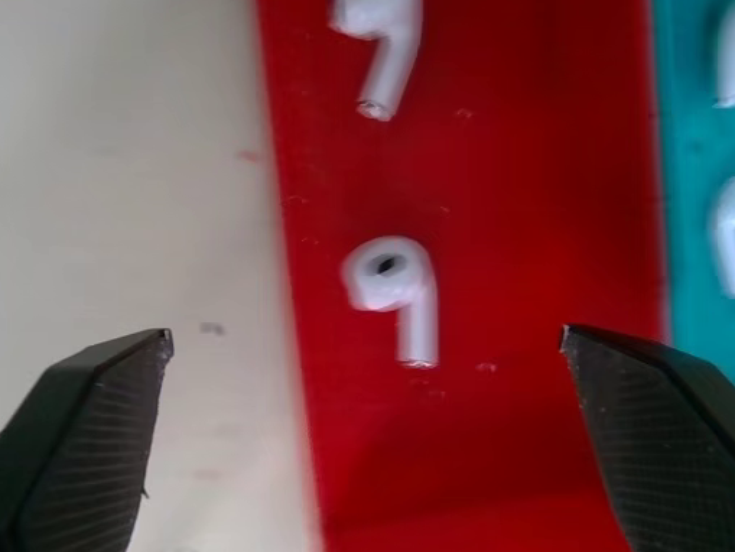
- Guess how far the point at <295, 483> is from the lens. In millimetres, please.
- 138 millimetres
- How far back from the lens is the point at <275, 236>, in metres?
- 0.140 metres
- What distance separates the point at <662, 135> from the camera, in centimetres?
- 14.7 centimetres
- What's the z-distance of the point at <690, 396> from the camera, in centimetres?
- 7.1 centimetres
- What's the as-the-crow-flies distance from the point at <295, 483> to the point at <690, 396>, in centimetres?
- 9.5 centimetres
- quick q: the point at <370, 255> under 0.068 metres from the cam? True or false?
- false
